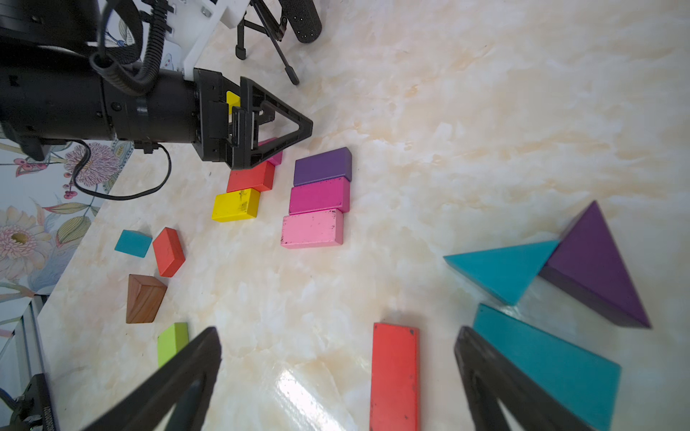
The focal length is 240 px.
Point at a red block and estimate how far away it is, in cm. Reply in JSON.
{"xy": [394, 413], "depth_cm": 14.8}
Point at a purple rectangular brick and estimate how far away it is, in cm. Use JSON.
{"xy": [329, 165], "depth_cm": 23.7}
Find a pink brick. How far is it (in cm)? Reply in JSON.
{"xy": [310, 229], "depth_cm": 22.2}
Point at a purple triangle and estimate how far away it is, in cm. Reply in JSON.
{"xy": [583, 268], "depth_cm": 12.1}
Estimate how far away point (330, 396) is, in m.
0.182
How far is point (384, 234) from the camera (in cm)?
20.4
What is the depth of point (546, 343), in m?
0.128
